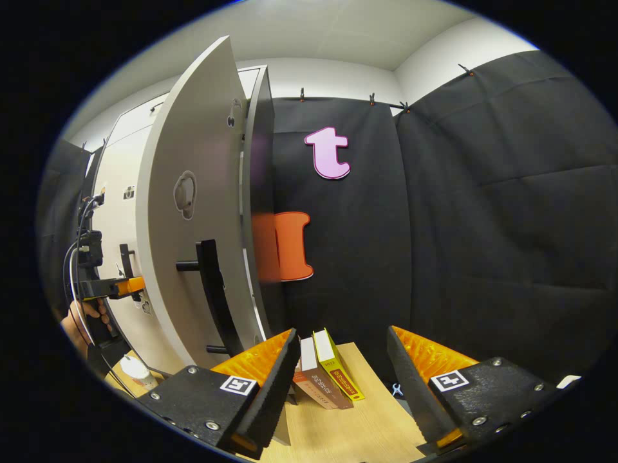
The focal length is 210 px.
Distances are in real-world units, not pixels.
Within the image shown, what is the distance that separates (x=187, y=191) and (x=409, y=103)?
49.62 inches

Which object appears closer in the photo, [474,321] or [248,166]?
[248,166]

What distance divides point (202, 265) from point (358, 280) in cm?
71.3

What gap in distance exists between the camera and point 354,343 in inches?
28.86

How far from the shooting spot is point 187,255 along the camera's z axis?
15.1cm

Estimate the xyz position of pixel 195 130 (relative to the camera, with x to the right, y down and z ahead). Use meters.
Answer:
(-0.116, -0.111, 0.156)

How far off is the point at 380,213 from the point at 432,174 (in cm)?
29.3

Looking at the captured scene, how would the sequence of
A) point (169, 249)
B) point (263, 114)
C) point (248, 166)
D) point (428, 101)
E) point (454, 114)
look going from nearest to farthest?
point (169, 249)
point (248, 166)
point (263, 114)
point (454, 114)
point (428, 101)

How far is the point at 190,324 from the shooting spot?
0.127 meters

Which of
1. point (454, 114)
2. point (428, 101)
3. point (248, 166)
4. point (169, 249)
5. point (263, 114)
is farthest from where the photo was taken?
point (428, 101)

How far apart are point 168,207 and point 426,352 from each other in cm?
20.0

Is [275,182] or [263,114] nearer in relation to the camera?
[263,114]

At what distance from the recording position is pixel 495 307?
39.1 centimetres

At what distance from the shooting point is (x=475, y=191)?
50.2 centimetres

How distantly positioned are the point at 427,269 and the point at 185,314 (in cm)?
80.8

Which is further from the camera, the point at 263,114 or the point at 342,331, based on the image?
the point at 342,331

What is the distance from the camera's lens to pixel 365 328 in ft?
2.420

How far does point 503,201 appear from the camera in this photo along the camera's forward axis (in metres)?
0.396

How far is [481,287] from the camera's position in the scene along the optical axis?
1.496 ft

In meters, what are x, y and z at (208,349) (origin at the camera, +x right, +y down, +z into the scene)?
(-0.091, 0.112, 0.133)

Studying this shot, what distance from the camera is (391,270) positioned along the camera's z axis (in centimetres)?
75.8

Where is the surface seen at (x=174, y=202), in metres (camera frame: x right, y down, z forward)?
(-0.107, -0.026, 0.135)

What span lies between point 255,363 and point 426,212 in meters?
0.831
